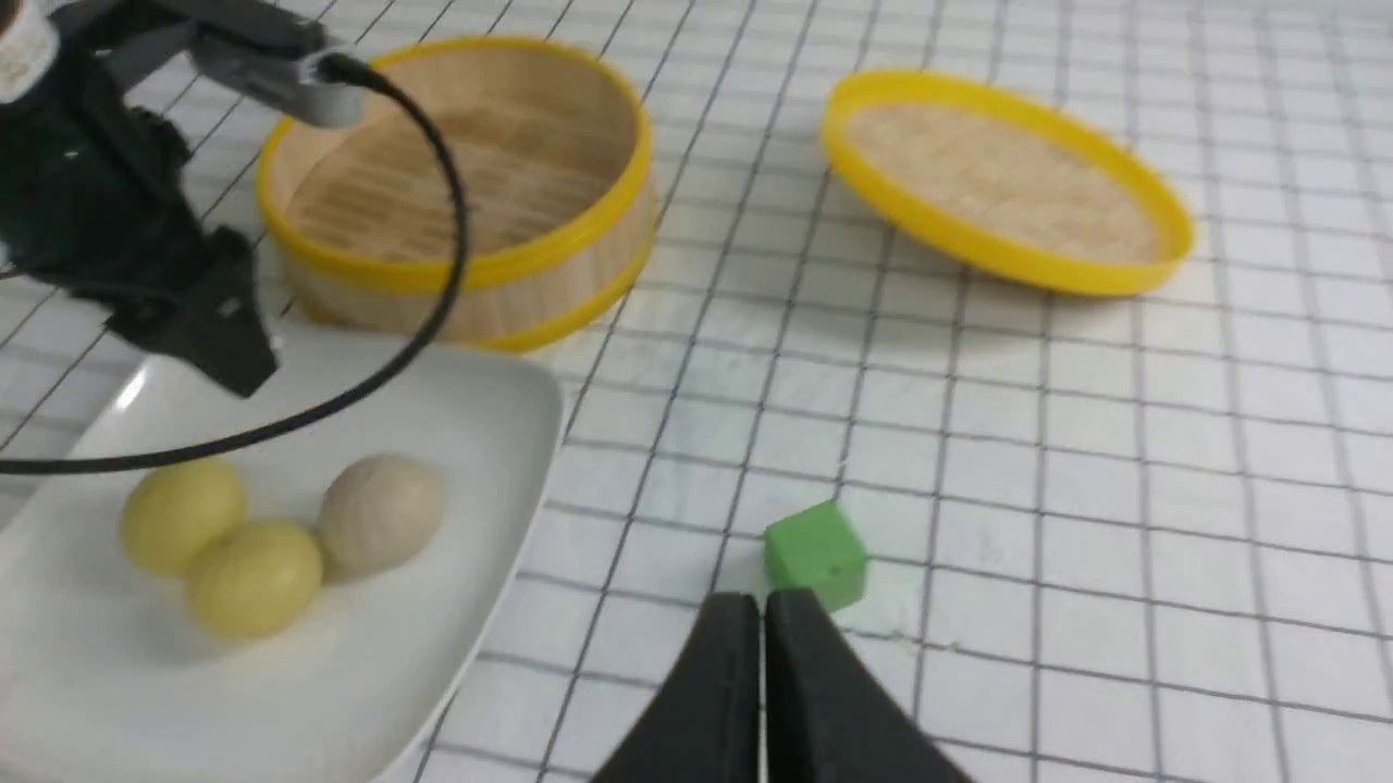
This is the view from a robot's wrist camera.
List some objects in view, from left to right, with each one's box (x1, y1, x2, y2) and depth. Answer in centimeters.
1. white tray: [0, 324, 563, 783], 41.6 cm
2. yellow potato: [121, 459, 247, 576], 42.4 cm
3. yellow potato: [185, 521, 323, 641], 40.1 cm
4. round wooden basket: [258, 37, 656, 351], 62.6 cm
5. beige potato: [319, 453, 446, 577], 42.5 cm
6. green cube: [764, 501, 867, 612], 41.4 cm
7. yellow round lid: [822, 72, 1193, 296], 58.9 cm

